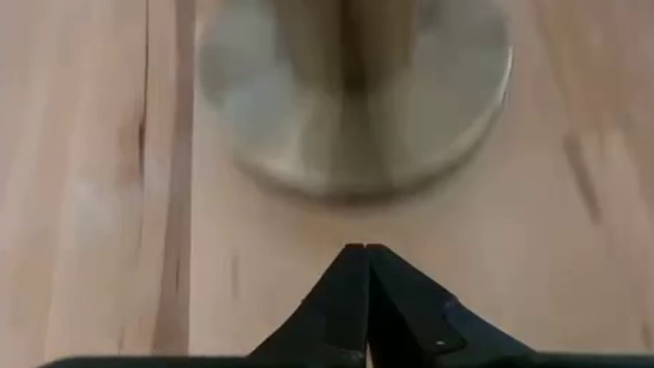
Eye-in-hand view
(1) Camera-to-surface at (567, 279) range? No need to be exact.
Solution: Approx. 12 cm.
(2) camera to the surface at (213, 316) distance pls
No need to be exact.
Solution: Approx. 13 cm.
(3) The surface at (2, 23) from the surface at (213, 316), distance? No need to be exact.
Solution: Approx. 15 cm.
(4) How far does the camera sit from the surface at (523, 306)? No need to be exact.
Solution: Approx. 12 cm.
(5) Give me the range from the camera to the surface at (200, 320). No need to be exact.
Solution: Approx. 13 cm.
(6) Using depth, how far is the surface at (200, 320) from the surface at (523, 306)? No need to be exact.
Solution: Approx. 9 cm.
